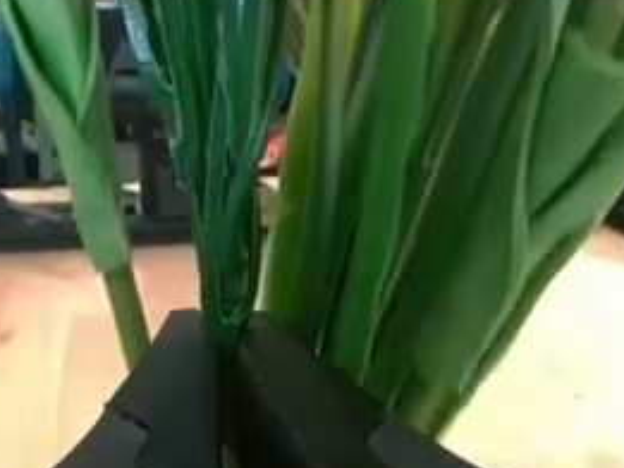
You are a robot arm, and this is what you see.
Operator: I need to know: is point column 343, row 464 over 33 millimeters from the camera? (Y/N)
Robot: Y
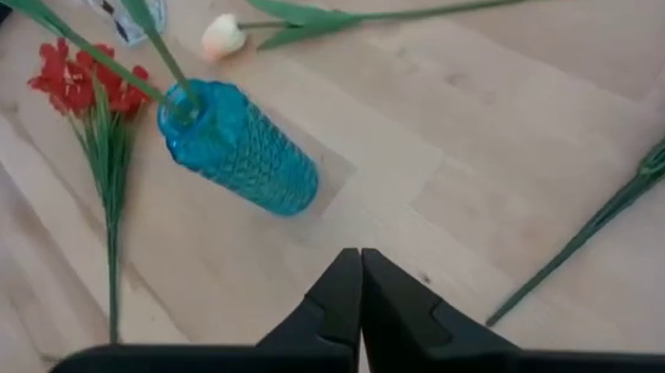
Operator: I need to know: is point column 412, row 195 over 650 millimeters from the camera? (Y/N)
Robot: N
